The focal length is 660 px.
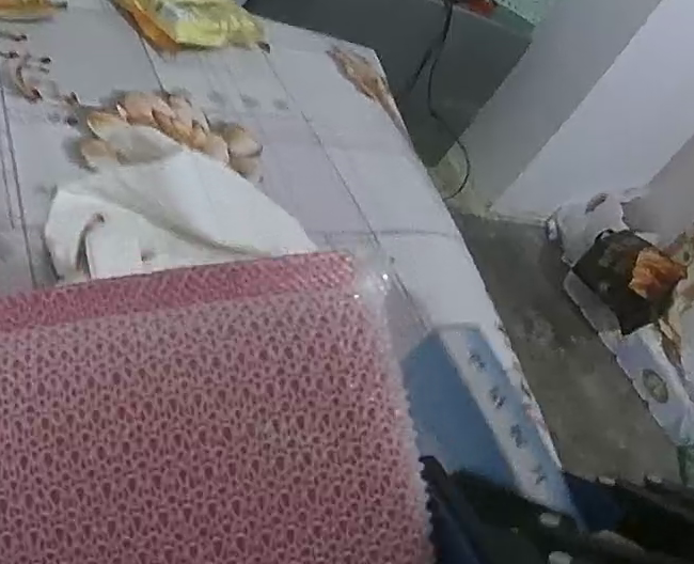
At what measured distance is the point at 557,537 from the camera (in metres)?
0.181

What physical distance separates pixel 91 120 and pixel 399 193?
20.0 cm

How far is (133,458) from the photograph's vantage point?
0.281ft

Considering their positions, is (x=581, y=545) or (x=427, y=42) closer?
(x=581, y=545)

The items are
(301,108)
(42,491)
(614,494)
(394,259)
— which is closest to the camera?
(42,491)

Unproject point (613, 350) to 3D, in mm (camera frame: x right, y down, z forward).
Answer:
(637, 152, 1457)

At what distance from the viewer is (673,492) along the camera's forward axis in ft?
0.752

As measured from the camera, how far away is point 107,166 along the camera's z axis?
11.92 inches

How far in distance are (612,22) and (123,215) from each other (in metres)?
1.290

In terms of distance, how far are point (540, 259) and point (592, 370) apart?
302mm

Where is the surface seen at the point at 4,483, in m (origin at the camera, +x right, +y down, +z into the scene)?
(-0.047, 0.029, 0.080)

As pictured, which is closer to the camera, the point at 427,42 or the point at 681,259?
the point at 427,42

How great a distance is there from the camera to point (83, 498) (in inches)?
3.25

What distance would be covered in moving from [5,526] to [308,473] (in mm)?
44

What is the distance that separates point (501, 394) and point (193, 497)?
0.562ft

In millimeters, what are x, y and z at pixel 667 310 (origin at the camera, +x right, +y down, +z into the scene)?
(759, 58, 1405)

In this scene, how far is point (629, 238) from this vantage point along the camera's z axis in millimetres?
1446

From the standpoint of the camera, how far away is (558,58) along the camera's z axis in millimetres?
1327

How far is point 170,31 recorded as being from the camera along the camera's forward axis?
0.377 meters

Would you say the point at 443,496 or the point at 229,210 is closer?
the point at 443,496

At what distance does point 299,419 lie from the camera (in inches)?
3.66

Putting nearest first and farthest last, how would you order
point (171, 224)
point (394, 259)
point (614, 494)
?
point (614, 494), point (171, 224), point (394, 259)

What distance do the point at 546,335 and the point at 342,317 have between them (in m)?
1.323
